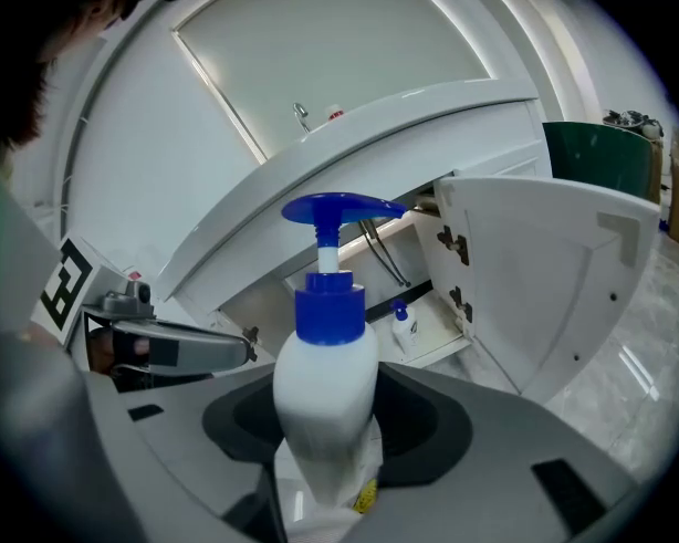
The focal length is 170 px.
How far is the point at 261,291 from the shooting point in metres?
0.58

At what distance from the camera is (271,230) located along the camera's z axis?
26.0 centimetres

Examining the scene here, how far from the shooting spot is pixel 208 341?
0.322 ft

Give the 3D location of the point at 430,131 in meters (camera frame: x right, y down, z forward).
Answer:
(0.141, -0.221, 0.198)

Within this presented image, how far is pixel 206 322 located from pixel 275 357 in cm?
24.0

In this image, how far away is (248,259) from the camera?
0.28 m

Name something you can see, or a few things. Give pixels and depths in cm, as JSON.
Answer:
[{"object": "blue cap", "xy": [401, 310], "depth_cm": 40.7}]

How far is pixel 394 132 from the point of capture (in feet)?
0.66

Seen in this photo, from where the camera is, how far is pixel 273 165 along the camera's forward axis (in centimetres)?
19.9

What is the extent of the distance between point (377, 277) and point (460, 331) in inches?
18.63

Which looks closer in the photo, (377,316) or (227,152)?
(227,152)

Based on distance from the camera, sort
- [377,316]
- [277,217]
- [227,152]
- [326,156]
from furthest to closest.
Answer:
[377,316], [227,152], [277,217], [326,156]

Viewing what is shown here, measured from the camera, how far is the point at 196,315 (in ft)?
1.09

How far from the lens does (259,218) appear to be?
0.25 metres

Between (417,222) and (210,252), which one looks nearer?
(210,252)

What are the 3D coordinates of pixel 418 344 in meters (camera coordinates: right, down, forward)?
(0.251, 0.231, 0.475)

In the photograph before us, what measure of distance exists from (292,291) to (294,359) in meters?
0.75

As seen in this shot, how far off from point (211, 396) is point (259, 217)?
0.844 ft
